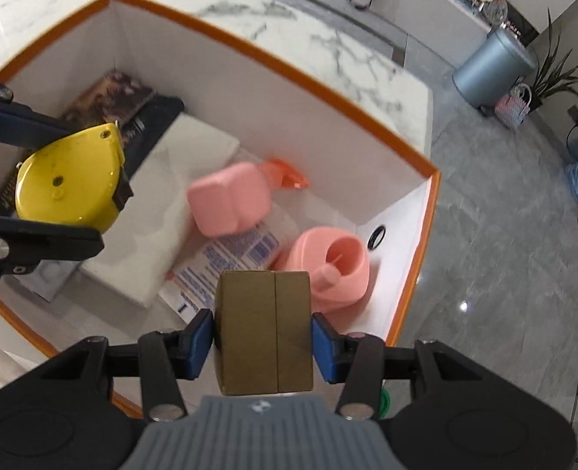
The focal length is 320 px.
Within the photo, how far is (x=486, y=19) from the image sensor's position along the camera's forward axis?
114.6 centimetres

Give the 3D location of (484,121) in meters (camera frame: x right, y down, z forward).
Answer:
(0.963, -0.551, 1.305)

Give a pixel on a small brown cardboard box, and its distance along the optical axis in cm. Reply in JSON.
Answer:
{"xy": [263, 332], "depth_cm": 11.9}

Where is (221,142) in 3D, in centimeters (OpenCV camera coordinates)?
(-5.5, -7.7, 25.8)

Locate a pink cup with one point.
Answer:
(333, 262)

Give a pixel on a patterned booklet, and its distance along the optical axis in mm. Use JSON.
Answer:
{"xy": [112, 93], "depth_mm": 242}

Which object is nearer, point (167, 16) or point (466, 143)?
point (167, 16)

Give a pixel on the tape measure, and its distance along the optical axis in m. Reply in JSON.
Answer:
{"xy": [68, 180], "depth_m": 0.117}

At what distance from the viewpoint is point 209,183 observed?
20.4 cm

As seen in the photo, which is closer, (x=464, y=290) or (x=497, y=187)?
(x=464, y=290)

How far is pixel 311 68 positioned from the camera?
37.4 centimetres

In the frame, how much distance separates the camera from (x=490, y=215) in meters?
1.069

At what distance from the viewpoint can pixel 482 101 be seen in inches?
49.95

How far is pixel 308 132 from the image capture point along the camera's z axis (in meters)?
0.235

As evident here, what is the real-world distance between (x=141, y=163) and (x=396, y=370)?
0.225 m

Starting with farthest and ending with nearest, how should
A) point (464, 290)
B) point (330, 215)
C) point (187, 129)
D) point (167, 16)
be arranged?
point (464, 290) → point (330, 215) → point (187, 129) → point (167, 16)

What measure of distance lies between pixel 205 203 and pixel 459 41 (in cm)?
166.5

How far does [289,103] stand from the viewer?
221 millimetres

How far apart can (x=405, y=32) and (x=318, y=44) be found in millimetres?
1318

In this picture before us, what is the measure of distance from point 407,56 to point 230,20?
3.904ft

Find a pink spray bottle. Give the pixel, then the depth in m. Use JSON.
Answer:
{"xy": [233, 197], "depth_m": 0.208}

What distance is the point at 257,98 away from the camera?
8.96 inches
